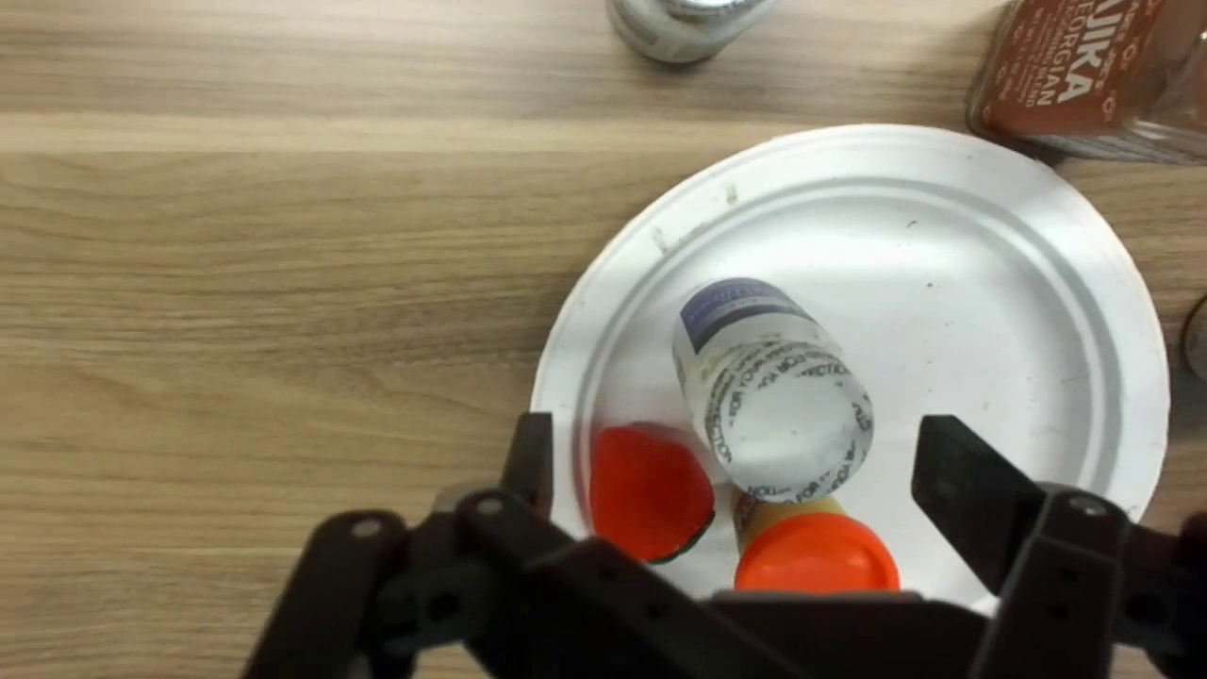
Prompt: the white bottle located at x=777, y=399, width
Response: 4.4 centimeters

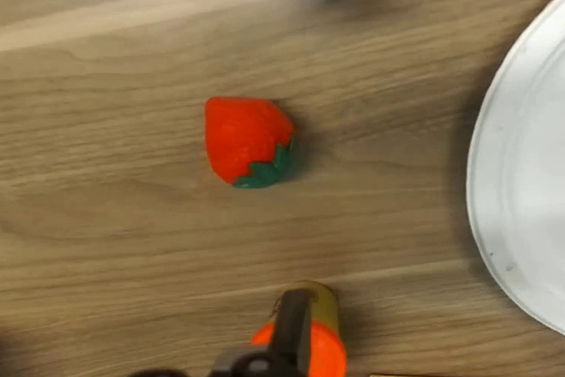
Prompt: the red strawberry, width
Response: 3.9 centimeters

